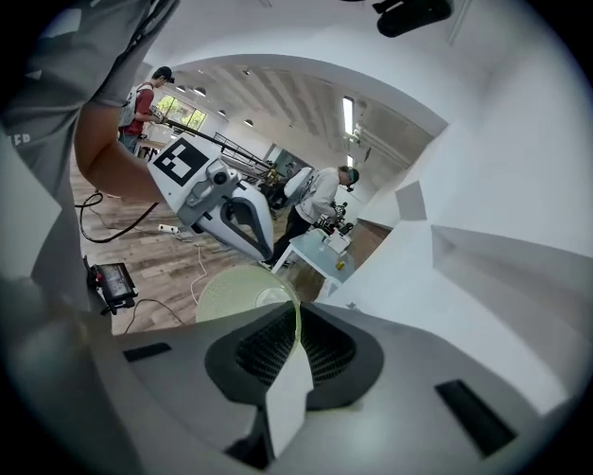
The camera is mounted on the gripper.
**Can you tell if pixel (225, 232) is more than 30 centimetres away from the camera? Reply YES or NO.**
NO

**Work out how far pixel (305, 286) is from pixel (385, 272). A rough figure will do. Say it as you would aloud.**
one hundred fifty-seven centimetres

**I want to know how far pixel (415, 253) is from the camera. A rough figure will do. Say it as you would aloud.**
fifty-nine centimetres

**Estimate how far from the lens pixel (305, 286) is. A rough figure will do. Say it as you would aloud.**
two hundred ten centimetres

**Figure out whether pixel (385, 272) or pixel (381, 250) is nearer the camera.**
pixel (385, 272)

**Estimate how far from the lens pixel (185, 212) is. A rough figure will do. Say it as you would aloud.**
fifteen centimetres

